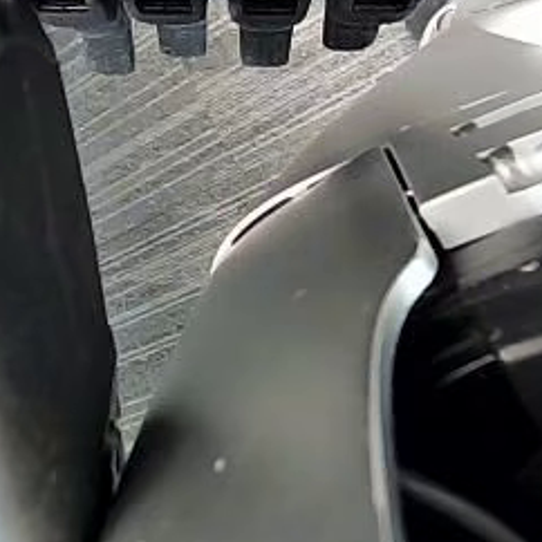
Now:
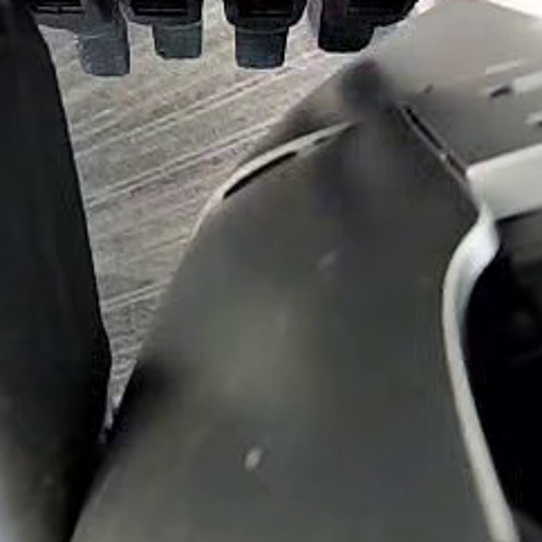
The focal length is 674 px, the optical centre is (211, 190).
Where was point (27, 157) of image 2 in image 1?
on the gripper
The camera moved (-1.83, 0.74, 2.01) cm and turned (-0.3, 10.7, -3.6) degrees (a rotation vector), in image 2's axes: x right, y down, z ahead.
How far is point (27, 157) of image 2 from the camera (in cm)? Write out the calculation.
Same point in image 1: it moves with the camera, so can't triangulate
Depth by eye ≈ 6.1 cm
